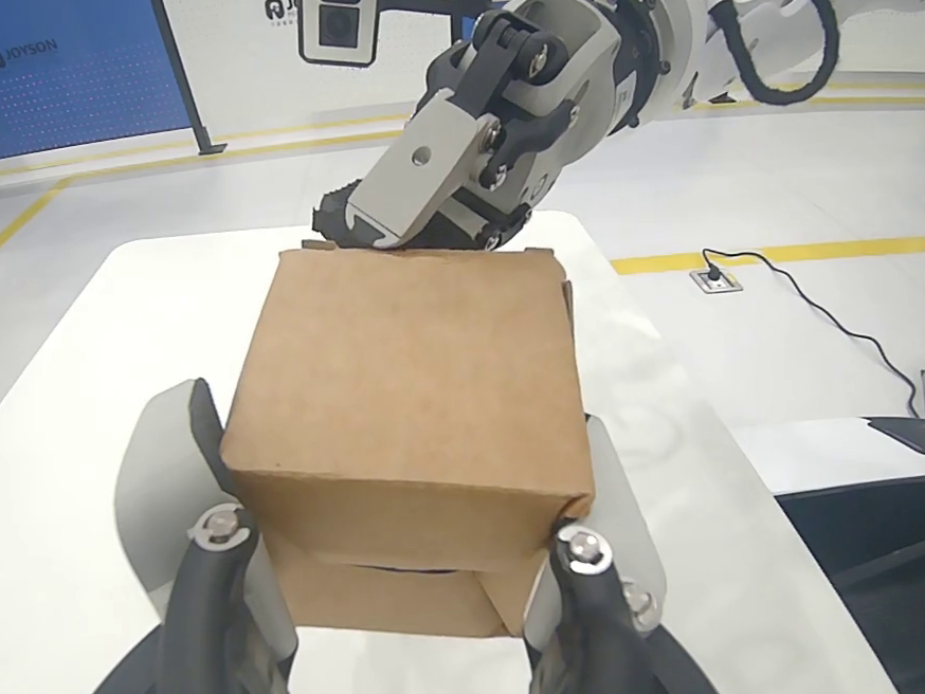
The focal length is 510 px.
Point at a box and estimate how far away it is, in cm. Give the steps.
Location: (409, 450)
Edge pixels: (224, 439), (587, 444)
Apparent span = sqrt((587 - 224)**2 + (444 - 439)**2) = 363 px
Real span ~ 7.1 cm
Distance from the camera = focal length * real span / apparent span = 510 * 7.1 / 363 = 10.0 cm
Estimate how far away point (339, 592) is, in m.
0.128
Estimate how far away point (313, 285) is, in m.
0.127
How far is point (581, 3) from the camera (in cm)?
16.8
